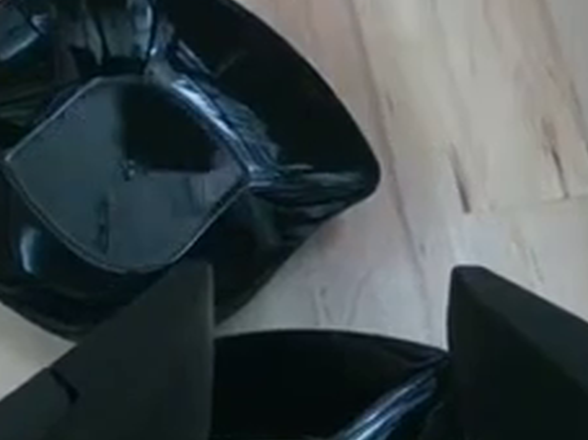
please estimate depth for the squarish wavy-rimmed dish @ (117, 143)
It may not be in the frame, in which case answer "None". about 7.1 inches
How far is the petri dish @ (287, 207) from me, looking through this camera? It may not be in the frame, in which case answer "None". None
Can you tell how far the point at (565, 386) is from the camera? about 3.0 inches
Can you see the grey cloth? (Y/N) N
